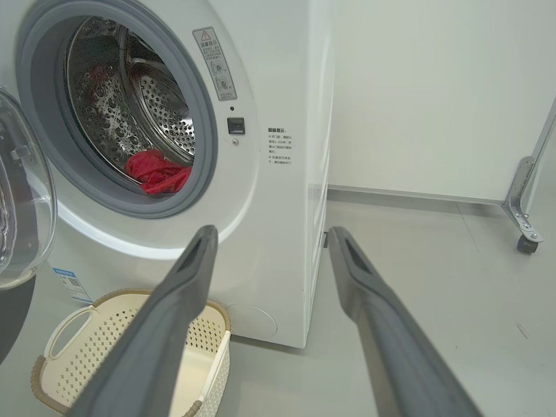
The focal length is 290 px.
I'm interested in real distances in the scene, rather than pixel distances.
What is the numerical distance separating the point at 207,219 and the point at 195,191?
0.163 ft

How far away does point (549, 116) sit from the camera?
31.55 inches

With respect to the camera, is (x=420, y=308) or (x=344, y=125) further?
(x=344, y=125)

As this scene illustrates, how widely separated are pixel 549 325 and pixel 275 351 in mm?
611

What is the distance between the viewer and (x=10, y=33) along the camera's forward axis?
13.97 inches

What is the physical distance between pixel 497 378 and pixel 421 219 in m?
0.57

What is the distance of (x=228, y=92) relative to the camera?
0.35 metres

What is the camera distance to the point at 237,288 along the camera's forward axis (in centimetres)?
49.4

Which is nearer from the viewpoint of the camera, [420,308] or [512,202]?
[420,308]

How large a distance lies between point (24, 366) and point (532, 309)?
1.15 m

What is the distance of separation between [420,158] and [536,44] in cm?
37.5

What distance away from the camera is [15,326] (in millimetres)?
347

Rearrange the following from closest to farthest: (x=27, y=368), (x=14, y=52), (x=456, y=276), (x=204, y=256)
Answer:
(x=204, y=256) < (x=14, y=52) < (x=27, y=368) < (x=456, y=276)

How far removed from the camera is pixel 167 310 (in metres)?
0.07

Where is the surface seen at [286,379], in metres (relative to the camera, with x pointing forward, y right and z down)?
(0.521, 0.016, 0.331)

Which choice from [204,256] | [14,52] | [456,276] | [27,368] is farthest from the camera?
[456,276]

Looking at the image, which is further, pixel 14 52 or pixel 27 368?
pixel 27 368

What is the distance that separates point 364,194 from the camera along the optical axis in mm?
1158

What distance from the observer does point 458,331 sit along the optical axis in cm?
60.9

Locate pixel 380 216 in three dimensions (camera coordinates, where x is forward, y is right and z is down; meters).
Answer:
(1.025, 0.363, 0.029)

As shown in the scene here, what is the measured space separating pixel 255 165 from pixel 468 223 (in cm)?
89.9

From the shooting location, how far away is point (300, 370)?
53.6 cm

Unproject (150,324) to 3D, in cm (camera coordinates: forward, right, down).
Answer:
(6.6, -3.2, 2.9)
